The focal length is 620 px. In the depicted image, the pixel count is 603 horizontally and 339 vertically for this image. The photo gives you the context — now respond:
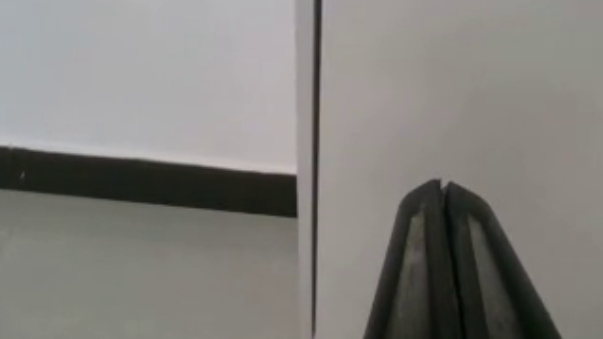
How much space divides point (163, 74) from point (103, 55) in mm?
52

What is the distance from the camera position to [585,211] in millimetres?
304

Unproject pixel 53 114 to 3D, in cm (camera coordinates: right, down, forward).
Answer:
(-23.1, -5.0, 63.6)

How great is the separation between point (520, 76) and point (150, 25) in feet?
1.229

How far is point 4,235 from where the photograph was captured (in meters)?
0.667

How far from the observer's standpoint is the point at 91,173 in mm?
675

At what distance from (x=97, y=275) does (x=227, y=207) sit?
0.467ft

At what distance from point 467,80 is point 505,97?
19 mm

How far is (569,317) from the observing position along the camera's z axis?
0.369 metres

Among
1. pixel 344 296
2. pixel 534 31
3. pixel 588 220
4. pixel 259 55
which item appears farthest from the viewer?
pixel 259 55

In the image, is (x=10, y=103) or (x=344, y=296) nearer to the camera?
(x=344, y=296)

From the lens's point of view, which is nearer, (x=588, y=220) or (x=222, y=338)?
(x=588, y=220)

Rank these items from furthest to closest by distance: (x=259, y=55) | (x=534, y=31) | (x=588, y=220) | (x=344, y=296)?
1. (x=259, y=55)
2. (x=344, y=296)
3. (x=588, y=220)
4. (x=534, y=31)

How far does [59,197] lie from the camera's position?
0.701 metres

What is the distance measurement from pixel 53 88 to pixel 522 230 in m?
0.462

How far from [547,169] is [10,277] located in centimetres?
53.1

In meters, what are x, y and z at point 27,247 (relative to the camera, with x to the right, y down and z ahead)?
(-0.268, 0.079, 0.656)

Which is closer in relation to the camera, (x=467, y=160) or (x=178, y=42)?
(x=467, y=160)

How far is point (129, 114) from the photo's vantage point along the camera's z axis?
0.621 m

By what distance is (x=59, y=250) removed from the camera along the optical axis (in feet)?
2.137

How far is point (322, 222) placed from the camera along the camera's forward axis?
1.101 ft

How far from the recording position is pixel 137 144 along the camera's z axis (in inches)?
25.38

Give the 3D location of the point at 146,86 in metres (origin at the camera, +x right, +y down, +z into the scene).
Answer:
(-0.136, -0.073, 0.595)
